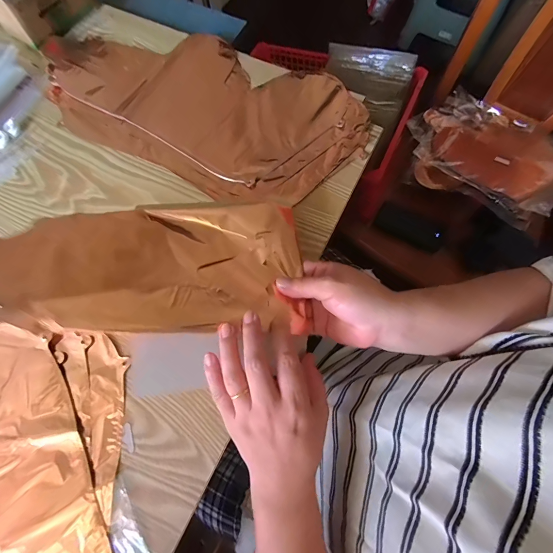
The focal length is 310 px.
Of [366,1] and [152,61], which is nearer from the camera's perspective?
[152,61]

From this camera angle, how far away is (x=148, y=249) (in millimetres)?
289

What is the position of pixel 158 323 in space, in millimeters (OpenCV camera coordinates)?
(-102, 40, 270)

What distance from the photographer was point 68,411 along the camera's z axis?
0.322 metres

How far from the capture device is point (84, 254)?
273 millimetres

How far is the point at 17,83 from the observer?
0.467 m

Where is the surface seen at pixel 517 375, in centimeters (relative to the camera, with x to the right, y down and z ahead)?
(17.0, 7.0, 22.1)

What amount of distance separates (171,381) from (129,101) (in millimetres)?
396

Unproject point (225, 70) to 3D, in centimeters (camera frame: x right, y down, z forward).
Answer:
(-7.6, -31.0, 47.1)

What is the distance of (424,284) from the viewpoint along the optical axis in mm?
706

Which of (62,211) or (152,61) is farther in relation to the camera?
(152,61)

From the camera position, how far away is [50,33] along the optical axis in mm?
476

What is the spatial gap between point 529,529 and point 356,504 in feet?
0.496

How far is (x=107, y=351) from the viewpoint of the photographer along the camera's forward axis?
33.9cm

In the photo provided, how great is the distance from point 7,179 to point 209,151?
10.62 inches

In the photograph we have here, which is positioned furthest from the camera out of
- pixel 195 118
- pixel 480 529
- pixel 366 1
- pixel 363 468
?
pixel 366 1

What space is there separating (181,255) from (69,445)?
0.218 meters

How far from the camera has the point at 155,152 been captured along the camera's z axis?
42.4cm

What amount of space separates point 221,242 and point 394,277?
1.690 ft

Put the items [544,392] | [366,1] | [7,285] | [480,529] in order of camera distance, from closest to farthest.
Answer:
[480,529] → [544,392] → [7,285] → [366,1]

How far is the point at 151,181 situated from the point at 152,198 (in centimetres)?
2.6

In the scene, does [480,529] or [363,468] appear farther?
[363,468]

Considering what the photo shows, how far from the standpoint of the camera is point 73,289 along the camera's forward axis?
0.255 metres
